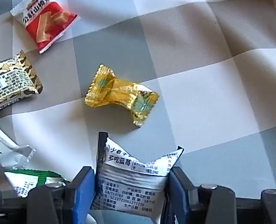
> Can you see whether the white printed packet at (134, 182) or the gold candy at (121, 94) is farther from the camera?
gold candy
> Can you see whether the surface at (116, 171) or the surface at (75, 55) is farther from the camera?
surface at (75, 55)
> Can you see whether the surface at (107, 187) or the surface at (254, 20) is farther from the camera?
surface at (254, 20)
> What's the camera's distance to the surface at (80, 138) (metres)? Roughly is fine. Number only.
0.23
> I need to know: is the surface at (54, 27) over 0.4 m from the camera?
no
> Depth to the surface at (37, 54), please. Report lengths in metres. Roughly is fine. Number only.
0.26
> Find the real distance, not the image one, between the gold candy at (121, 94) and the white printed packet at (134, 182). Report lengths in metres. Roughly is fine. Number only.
0.09
